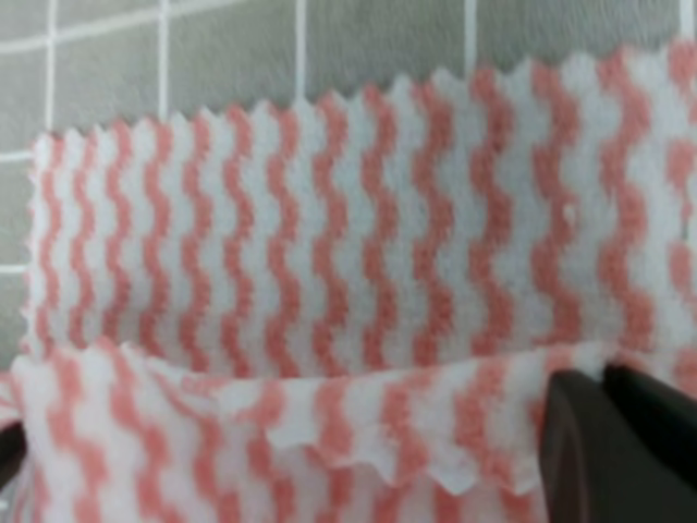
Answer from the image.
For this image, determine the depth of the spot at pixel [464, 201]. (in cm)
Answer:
16.5 centimeters
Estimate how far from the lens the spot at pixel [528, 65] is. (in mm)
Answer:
162 millimeters
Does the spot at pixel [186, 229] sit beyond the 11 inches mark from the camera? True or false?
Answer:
False
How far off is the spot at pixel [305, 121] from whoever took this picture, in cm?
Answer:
18.4 centimeters
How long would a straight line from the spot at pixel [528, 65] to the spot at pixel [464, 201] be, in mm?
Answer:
36 millimeters
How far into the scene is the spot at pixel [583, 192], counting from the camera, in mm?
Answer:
154 millimeters
